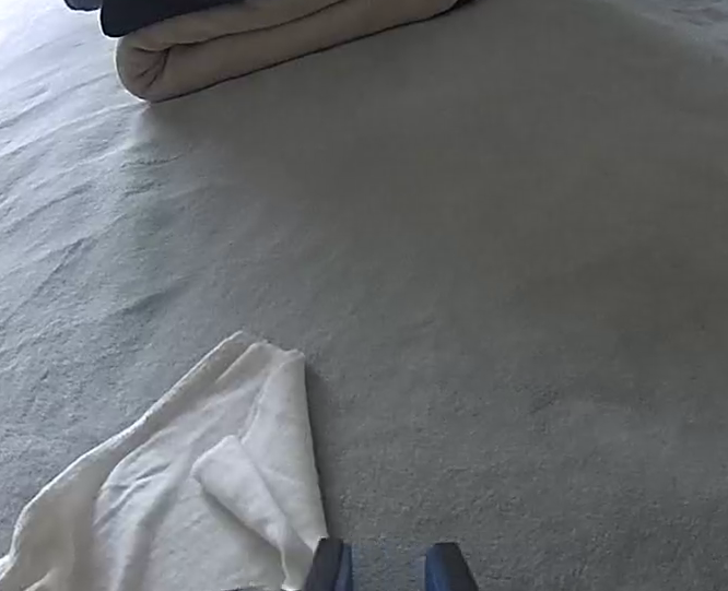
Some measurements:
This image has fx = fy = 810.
The z-distance from the camera to the white garment seen at (199, 498) is 0.213m.
The estimated depth of point (55, 15) from the camera is 0.644m.
Point (42, 359) and point (155, 568) differ in depth, and the closer of them is point (155, 568).
From the lens, point (244, 269) is about 0.286m away.
A string stretched from point (244, 269) to point (55, 15) would measure 0.485m.
The depth of point (345, 92) is 0.362m.
In this image, the depth of point (580, 305) is roughly 0.224m.
The direct distance between point (345, 92) and the white garment seen at (199, 498) works out to 0.212m.
